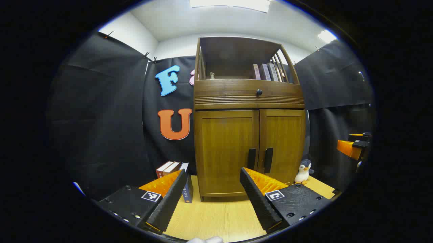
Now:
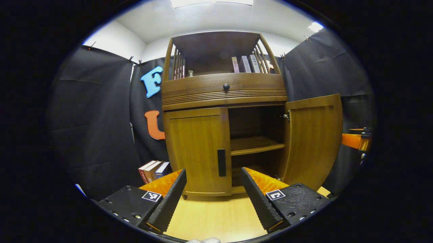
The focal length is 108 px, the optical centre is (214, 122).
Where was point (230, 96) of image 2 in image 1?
[261, 101]
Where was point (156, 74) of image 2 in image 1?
[173, 73]
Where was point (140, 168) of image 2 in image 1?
[158, 170]
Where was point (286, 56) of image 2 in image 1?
[296, 65]
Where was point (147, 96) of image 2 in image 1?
[162, 94]
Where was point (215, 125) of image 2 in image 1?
[247, 127]
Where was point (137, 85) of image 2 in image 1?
[151, 83]
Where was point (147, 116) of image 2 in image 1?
[161, 115]
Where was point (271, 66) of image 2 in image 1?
[284, 75]
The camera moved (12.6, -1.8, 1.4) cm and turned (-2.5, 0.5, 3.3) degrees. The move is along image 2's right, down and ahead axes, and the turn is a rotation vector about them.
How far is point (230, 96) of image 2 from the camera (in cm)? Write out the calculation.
Match in image 1: (261, 101)
Lens distortion: too large to triangulate
Depth by eye ≈ 39.7 cm
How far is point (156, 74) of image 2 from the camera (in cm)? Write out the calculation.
Match in image 1: (173, 73)
Lens distortion: too large to triangulate
Depth by eye ≈ 84.0 cm
